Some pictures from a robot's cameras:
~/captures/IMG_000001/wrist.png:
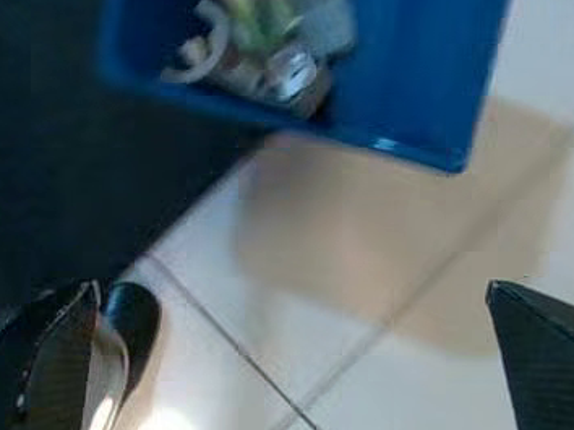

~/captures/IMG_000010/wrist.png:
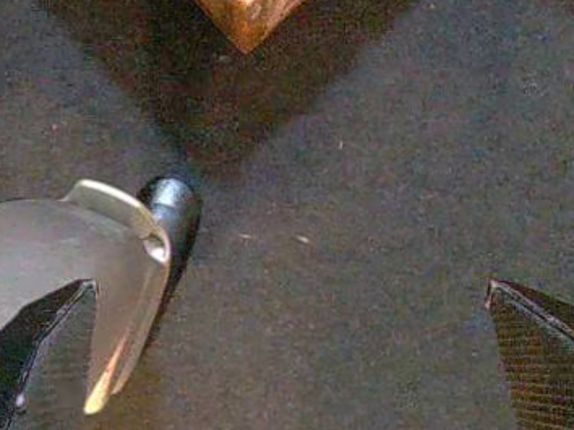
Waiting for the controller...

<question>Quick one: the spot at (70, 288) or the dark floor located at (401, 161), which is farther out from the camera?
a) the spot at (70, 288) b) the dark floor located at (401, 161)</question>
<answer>b</answer>
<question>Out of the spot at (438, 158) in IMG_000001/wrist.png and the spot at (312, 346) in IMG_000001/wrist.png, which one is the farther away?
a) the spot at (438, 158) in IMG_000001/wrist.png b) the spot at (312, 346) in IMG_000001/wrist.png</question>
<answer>b</answer>
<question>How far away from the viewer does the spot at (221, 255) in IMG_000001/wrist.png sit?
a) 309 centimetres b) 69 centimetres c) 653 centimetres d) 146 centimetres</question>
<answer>b</answer>
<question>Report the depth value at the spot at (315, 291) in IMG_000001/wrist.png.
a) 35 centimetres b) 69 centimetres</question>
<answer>b</answer>
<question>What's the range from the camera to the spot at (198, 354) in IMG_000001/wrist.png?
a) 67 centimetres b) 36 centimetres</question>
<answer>a</answer>
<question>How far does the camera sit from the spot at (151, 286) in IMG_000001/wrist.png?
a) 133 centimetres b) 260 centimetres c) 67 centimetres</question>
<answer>c</answer>
